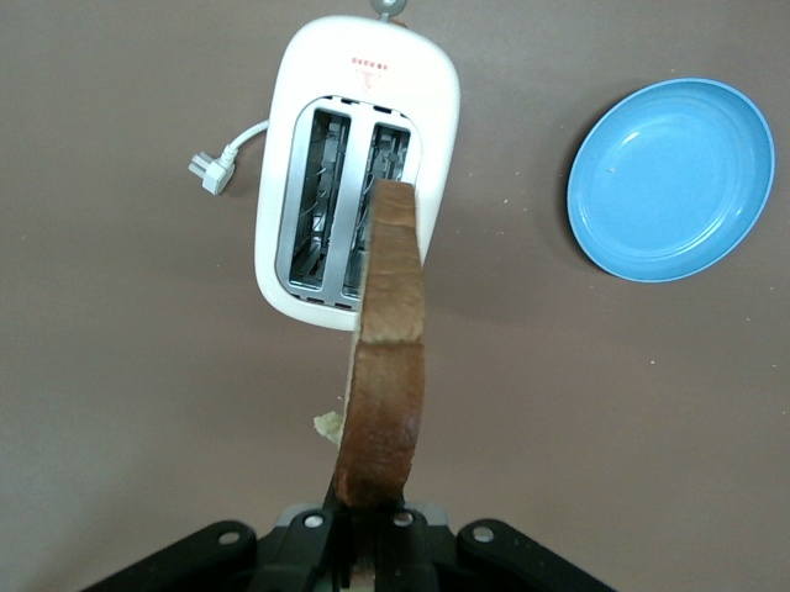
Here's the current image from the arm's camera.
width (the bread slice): 1.9 cm.
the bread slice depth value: 13.0 cm.
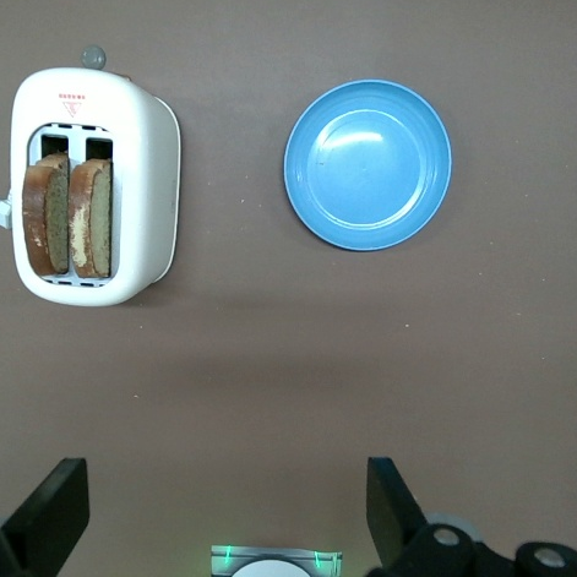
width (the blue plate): 19.9 cm.
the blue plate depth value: 57.8 cm.
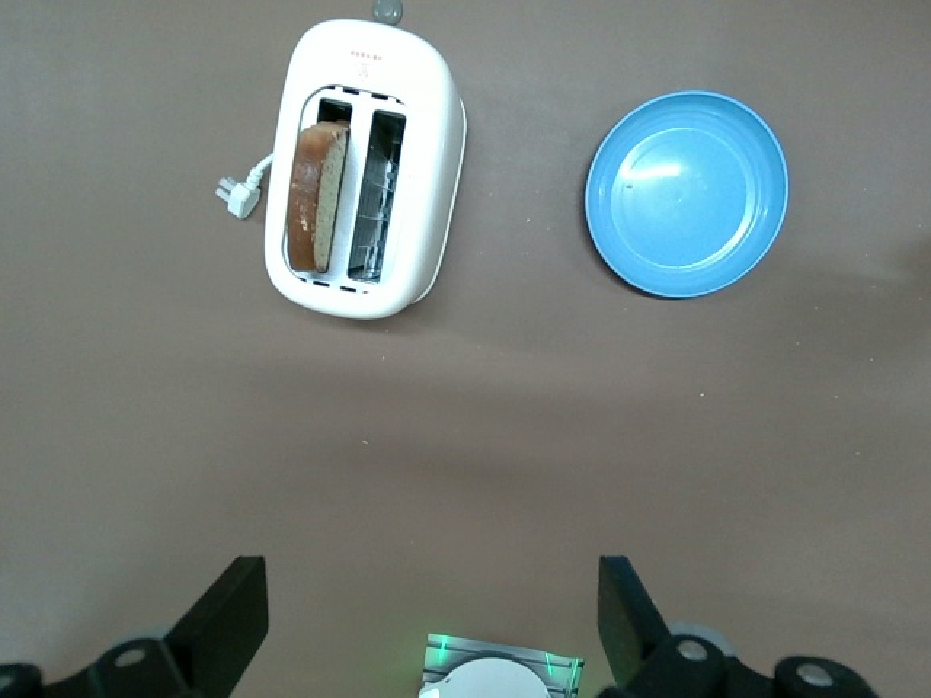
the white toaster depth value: 43.0 cm.
